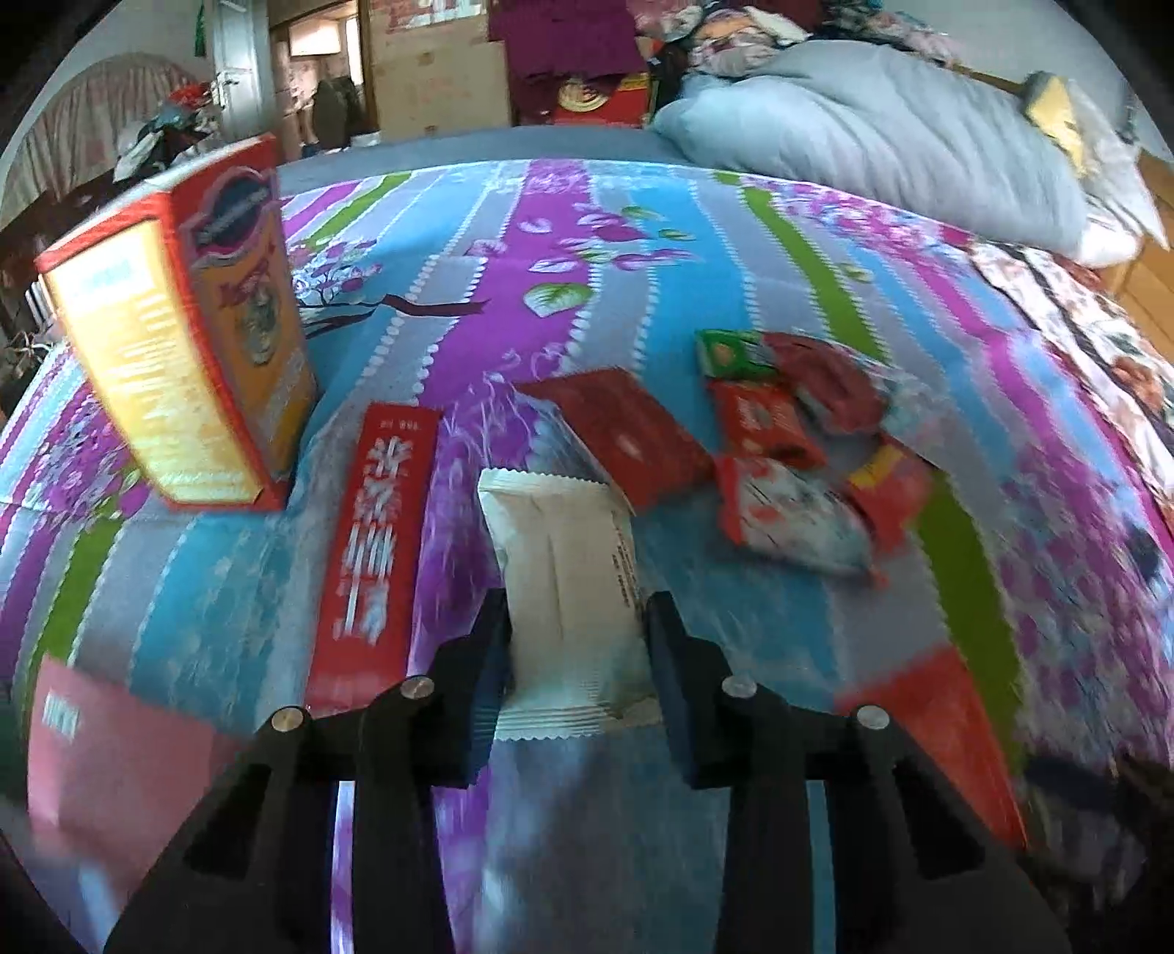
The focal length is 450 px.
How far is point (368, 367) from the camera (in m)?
0.21
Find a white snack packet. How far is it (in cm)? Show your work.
Pixel: (566, 580)
Edge pixels: (508, 605), (638, 596)
Apparent size = √((638 − 508)² + (605 − 596)²) = 130 px
Real size ≈ 3.4 cm
Depth = focal length × real size ÷ apparent size = 450 × 3.4 ÷ 130 = 11.8 cm
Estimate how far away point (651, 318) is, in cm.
24.4
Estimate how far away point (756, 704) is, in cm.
7.2
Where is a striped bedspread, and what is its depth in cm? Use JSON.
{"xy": [514, 243], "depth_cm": 30.5}
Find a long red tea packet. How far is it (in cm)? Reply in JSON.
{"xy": [378, 544], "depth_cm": 14.8}
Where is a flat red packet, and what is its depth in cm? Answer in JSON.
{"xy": [624, 434], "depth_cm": 18.0}
